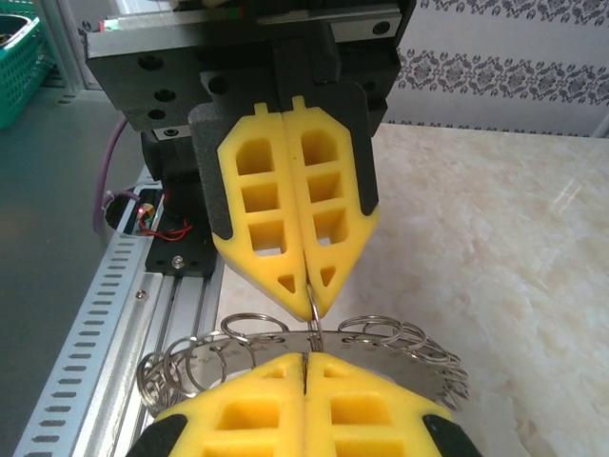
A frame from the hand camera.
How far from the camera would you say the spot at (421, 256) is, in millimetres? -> It's roughly 443mm from the lens.
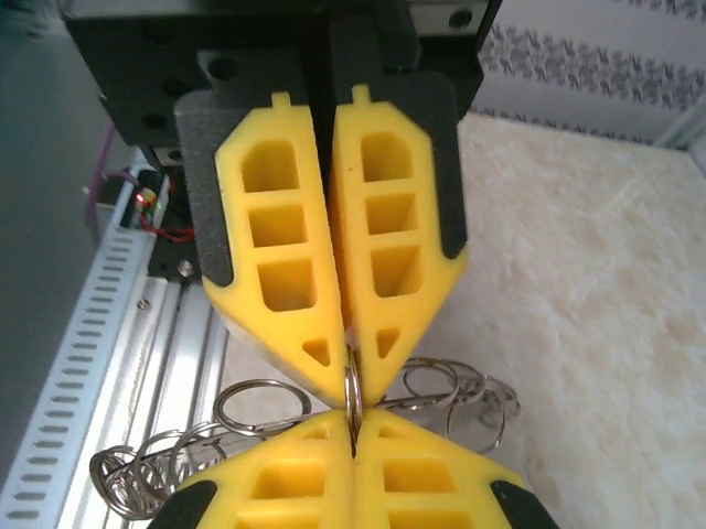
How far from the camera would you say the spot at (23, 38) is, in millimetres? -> It's roughly 536mm from the lens.
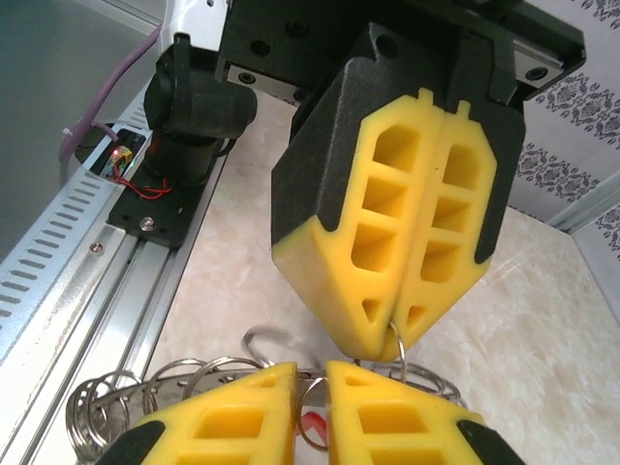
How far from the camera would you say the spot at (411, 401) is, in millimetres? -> It's roughly 70mm from the lens.
